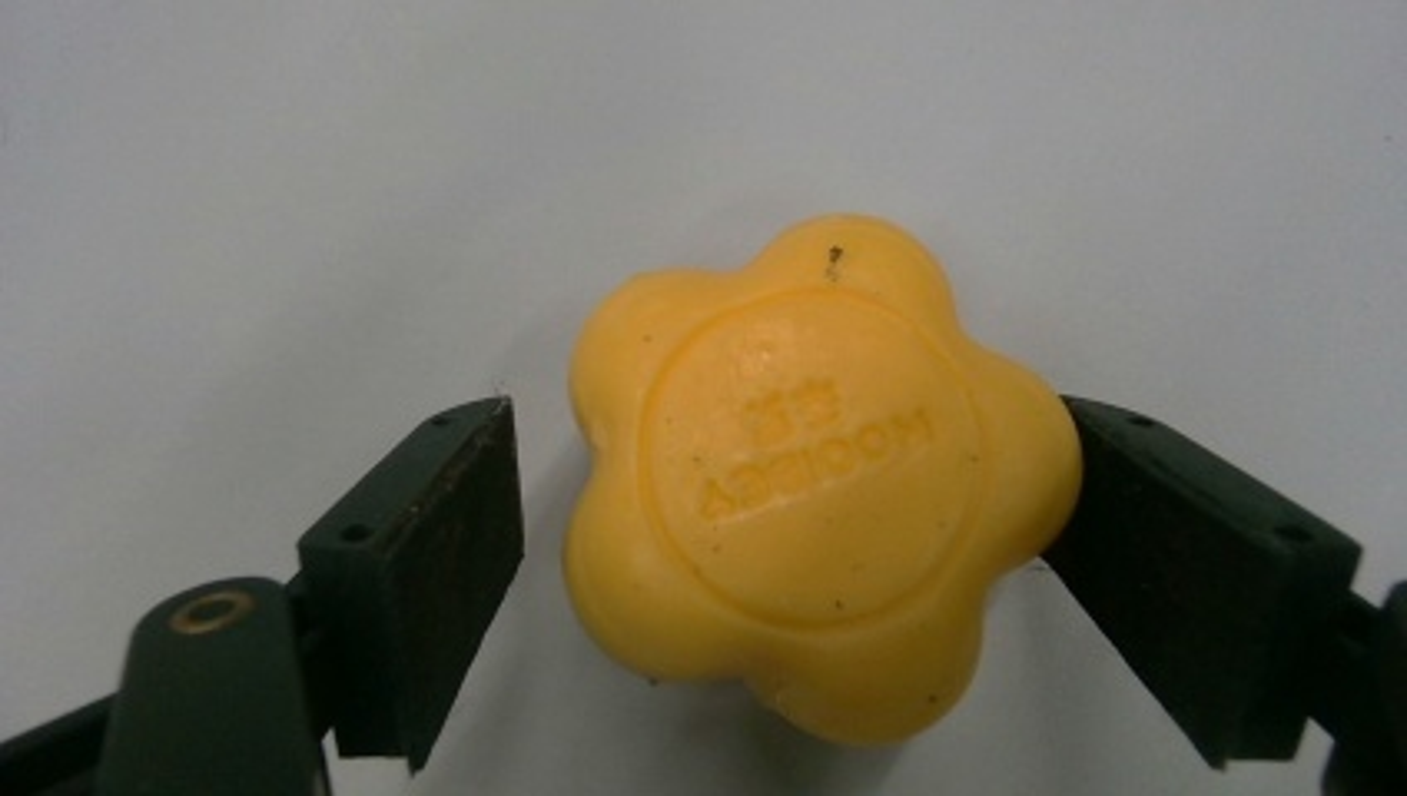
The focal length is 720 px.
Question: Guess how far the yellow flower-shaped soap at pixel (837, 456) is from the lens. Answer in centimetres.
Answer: 8.1 centimetres

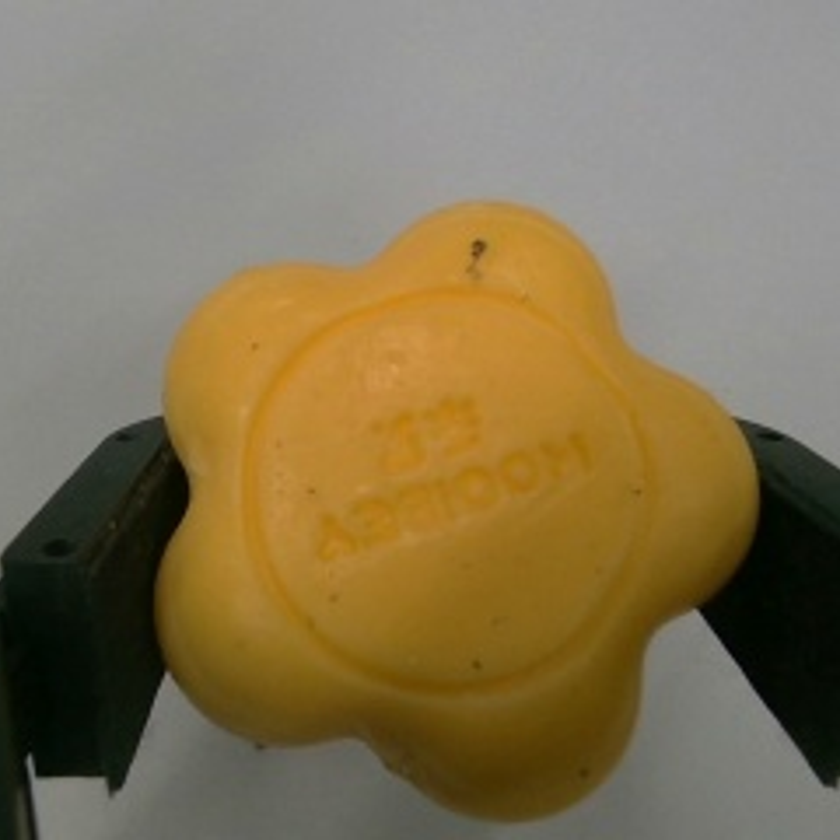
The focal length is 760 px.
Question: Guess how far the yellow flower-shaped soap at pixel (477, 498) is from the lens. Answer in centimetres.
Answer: 6.8 centimetres

